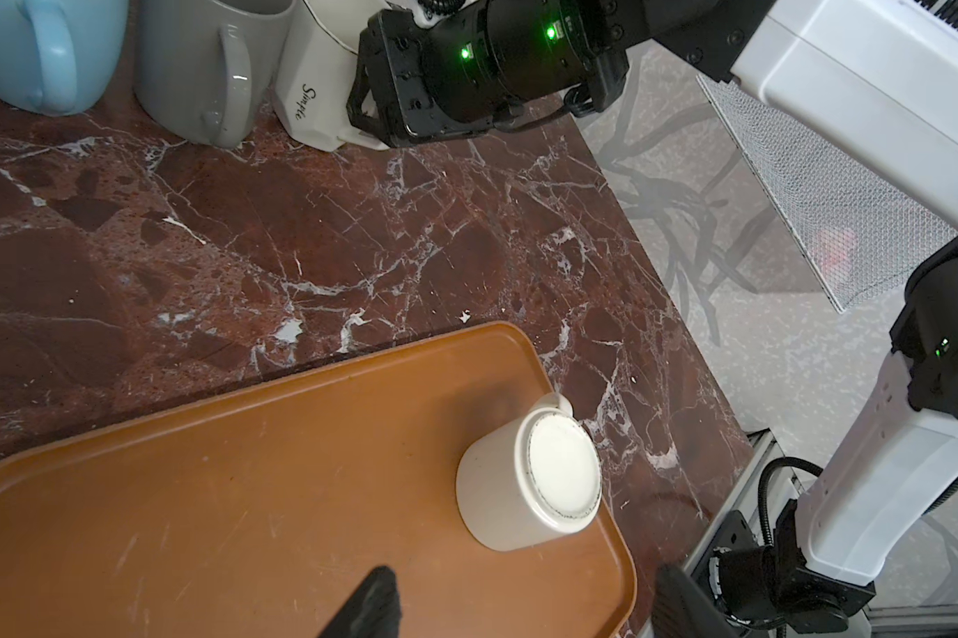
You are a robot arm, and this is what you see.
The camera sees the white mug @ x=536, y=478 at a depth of 30.8 centimeters.
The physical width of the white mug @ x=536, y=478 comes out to 10.9 centimeters.
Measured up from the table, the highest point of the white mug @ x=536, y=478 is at 8.5 centimeters.
